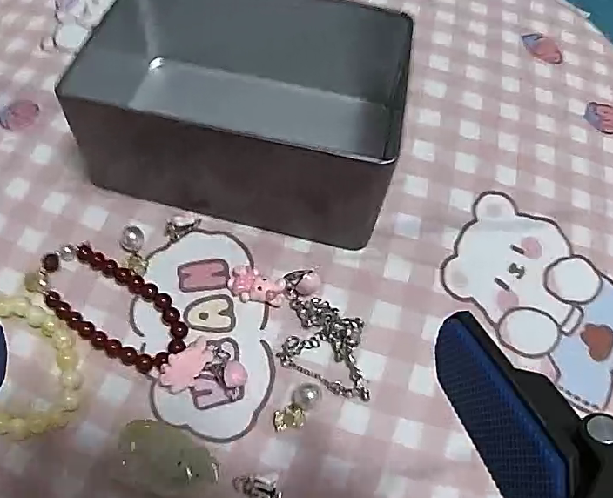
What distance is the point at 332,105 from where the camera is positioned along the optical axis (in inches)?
11.32

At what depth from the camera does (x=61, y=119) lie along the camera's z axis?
10.70 inches

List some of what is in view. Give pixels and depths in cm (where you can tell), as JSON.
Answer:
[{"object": "pale green pendant", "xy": [164, 456], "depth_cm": 20.1}, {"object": "dark red bead bracelet", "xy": [125, 296]}, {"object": "empty grey tin box", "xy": [245, 104], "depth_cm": 28.3}, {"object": "silver chain", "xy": [328, 343]}, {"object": "round pink checked table", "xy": [524, 140], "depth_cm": 29.0}, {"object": "yellow bead bracelet", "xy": [45, 366]}]

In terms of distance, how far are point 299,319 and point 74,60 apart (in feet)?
0.490

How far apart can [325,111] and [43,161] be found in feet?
0.508

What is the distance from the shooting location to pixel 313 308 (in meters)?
0.234

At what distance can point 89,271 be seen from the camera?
0.767 feet

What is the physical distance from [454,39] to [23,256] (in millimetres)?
289

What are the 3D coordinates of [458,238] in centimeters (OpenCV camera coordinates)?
(7.5, -0.3, 25.8)

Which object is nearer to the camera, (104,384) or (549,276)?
(104,384)

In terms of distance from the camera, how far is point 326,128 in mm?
279

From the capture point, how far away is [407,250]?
25.3cm

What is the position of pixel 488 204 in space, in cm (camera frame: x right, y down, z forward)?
(9.5, -2.1, 26.8)

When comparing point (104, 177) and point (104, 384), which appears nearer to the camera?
point (104, 384)

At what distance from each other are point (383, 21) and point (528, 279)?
143 mm

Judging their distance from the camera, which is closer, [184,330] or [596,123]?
[184,330]

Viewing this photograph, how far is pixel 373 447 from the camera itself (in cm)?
21.1

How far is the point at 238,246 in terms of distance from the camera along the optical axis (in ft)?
0.810
